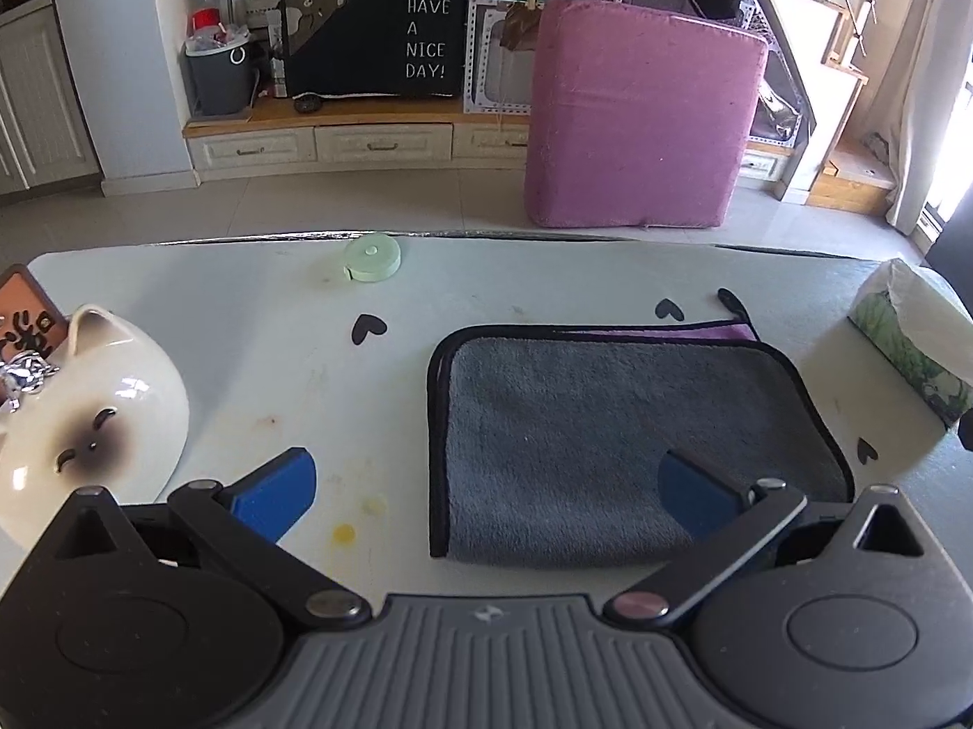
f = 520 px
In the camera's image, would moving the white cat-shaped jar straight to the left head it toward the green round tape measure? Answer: no
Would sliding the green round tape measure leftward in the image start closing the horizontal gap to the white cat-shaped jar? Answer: yes
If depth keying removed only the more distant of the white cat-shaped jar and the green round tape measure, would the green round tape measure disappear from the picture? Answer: yes
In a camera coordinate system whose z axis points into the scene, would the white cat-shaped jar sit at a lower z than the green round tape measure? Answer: yes
